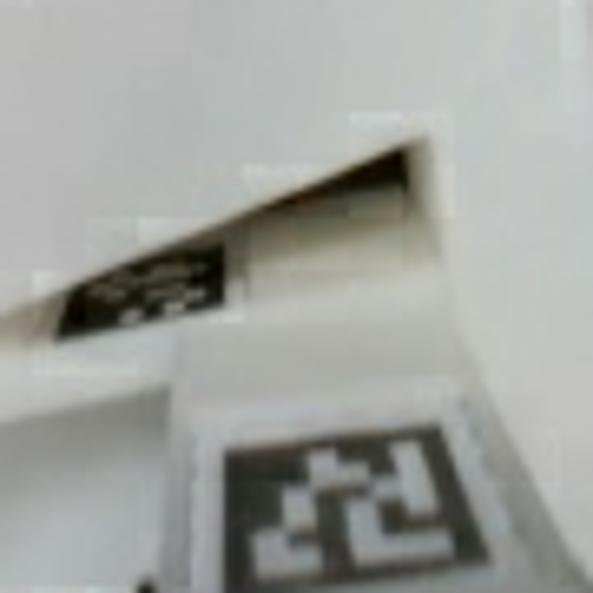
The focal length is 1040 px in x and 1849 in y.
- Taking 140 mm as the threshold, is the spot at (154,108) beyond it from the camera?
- No
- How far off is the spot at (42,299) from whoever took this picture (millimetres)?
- Approximately 119 mm.
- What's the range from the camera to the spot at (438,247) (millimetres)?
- It's 119 mm away.
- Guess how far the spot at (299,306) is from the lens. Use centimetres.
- 11.2 cm, roughly.
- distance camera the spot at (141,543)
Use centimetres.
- Its depth is about 14.7 cm.
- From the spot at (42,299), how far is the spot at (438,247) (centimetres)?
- Looks like 4.5 cm.
